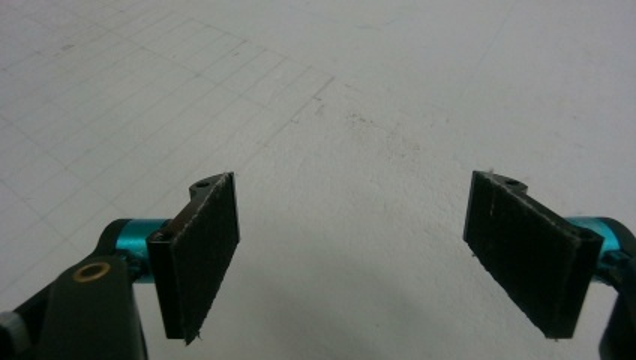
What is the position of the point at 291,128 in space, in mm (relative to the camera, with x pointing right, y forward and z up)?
(-15, 188, 30)

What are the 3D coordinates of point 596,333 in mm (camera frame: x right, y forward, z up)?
(107, 124, -59)

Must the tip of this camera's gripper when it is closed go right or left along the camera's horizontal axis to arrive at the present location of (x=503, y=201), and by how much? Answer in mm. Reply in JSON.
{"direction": "right", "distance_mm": 39}

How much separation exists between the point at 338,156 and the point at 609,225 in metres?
0.12

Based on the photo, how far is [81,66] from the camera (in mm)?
225

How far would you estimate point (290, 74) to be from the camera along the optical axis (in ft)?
0.71

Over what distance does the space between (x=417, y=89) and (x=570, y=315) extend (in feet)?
0.54

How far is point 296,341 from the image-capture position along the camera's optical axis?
0.12 m

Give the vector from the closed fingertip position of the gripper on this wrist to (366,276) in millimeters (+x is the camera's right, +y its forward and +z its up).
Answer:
(12, 25, -34)

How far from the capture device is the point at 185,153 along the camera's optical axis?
0.18 meters

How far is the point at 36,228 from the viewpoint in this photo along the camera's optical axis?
0.15 m

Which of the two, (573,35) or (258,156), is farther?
(573,35)

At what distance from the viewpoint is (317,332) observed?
0.12 meters

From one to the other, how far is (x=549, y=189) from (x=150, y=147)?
8.32 inches

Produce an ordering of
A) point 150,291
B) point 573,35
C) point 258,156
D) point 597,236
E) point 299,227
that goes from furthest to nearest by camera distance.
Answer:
point 573,35
point 258,156
point 299,227
point 150,291
point 597,236

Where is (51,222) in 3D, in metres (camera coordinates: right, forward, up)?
(-0.126, 0.153, -0.021)

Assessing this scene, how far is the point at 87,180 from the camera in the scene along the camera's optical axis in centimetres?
16.8

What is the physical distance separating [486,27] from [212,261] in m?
0.27

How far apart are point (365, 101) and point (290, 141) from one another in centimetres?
5.6

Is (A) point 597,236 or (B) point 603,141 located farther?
(B) point 603,141

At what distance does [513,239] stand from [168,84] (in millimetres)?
212

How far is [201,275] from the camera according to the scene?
0.08 metres

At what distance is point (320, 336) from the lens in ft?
0.41

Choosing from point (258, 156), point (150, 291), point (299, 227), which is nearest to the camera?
point (150, 291)

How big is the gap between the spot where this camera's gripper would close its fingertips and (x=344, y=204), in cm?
4.6

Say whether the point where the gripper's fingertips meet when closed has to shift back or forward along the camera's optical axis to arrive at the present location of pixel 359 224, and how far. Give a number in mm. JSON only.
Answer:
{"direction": "forward", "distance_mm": 39}

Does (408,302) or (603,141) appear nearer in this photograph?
(408,302)
